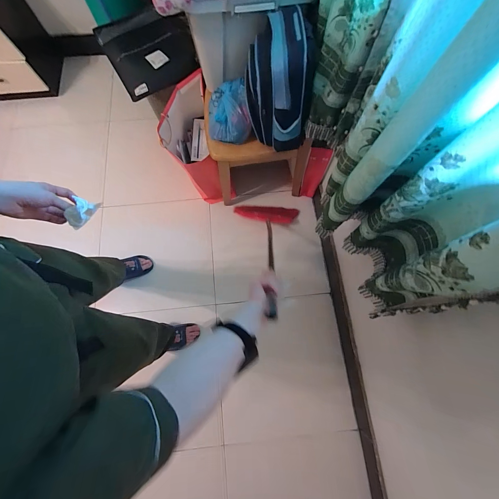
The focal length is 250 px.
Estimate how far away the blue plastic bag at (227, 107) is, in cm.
93.1
